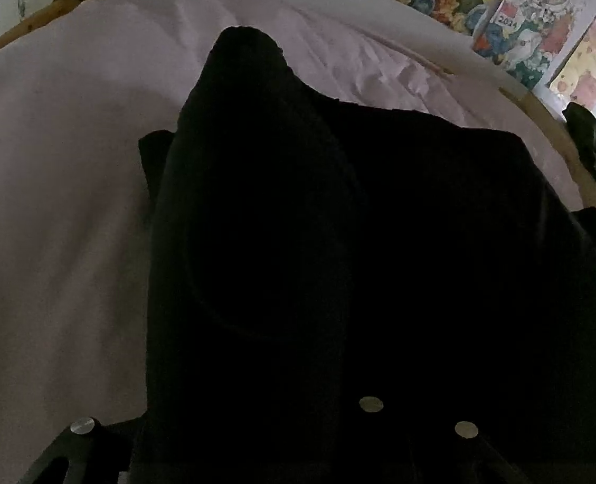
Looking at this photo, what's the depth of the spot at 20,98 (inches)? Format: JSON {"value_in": 6.5}
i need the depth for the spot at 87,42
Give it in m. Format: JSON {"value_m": 0.230}
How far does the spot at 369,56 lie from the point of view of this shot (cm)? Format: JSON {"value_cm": 48.6}
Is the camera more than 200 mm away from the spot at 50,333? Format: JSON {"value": false}
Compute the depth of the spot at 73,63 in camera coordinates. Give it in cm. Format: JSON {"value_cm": 20.6}
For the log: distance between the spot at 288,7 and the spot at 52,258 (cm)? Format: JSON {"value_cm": 52.1}
